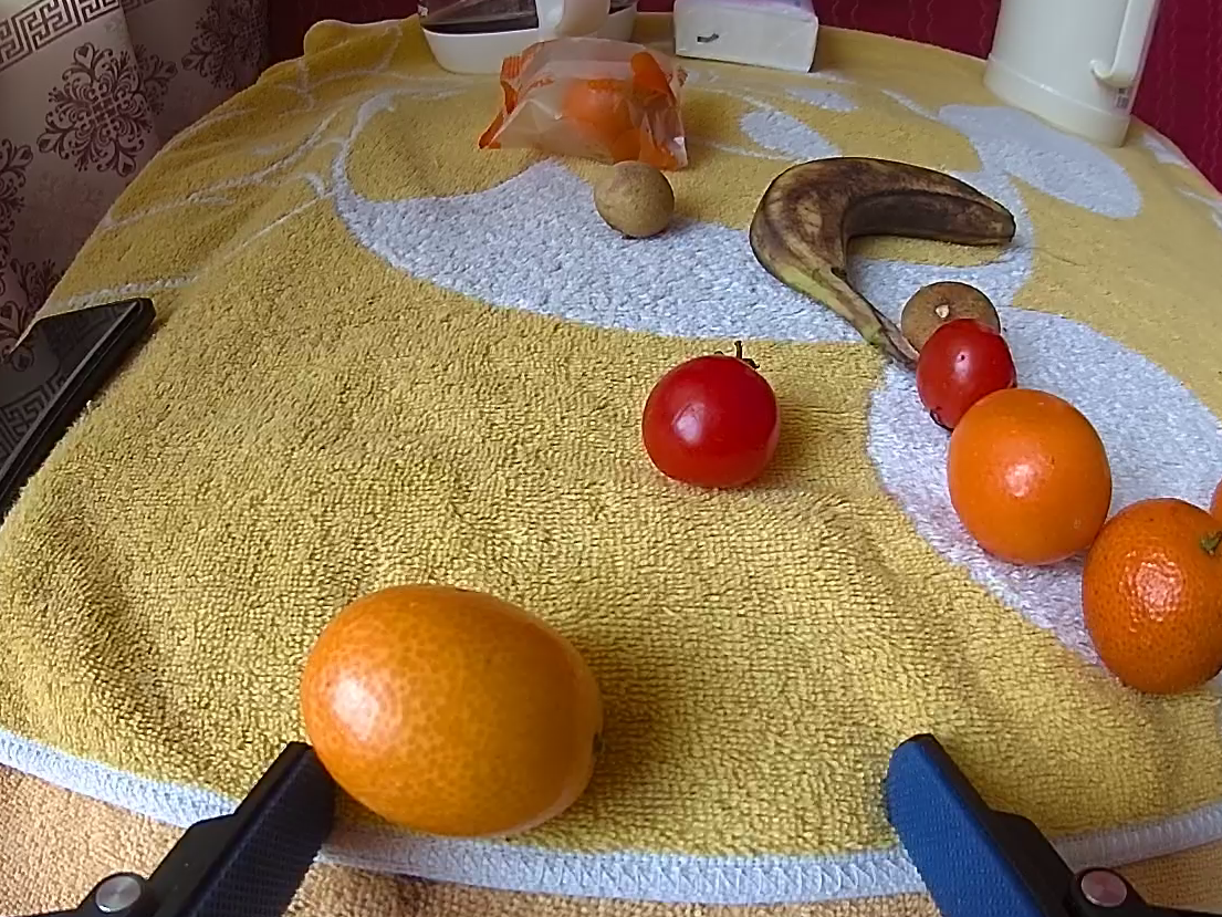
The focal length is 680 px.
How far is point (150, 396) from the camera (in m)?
0.168
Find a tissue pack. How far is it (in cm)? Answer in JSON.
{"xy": [743, 16], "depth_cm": 32.5}
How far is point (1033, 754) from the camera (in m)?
0.105
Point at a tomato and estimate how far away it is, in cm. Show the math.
Pixel: (710, 420)
Opposite edges: (641, 421), (779, 421)
Apparent span = 779 - 641 = 138 px
Real span ≈ 2.8 cm
Distance from the camera = focal length · real span / apparent span = 680 · 2.8 / 138 = 13.8 cm
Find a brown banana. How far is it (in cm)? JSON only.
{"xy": [869, 222], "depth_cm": 20.2}
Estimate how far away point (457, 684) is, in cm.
8.4
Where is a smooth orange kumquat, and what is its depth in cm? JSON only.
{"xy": [452, 708], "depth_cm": 8.3}
